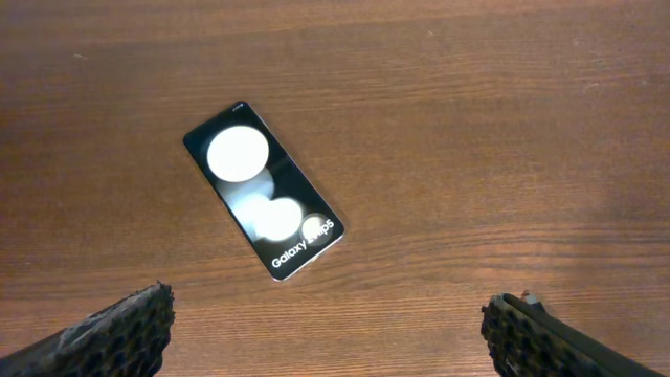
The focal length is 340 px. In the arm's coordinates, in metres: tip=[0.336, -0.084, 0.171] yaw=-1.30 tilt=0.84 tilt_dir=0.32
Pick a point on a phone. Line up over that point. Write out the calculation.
Phone: pixel (291, 226)
Going straight down, the gripper lands at: (346, 320)
Gap right in the picture ≈ -0.045 m
Gap up in the picture ≈ 0.073 m
Picture right, in the arm's axes = (cos(yaw), sin(yaw)) = (cos(-1.30), sin(-1.30)) = (0.267, -0.964)
Picture up, in the arm's axes = (-sin(yaw), cos(yaw)) = (0.964, 0.267)
Move = gap right × picture right + gap up × picture up = -0.045 × (0.267, -0.964) + 0.073 × (0.964, 0.267) = (0.058, 0.063) m
Target = tip + move = (0.336, -0.084) + (0.058, 0.063) = (0.394, -0.021) m
Distance to move = √(0.058² + 0.063²) = 0.086 m
Lined up to begin with (within 0.02 m)? 0.086 ≥ 0.02, so no
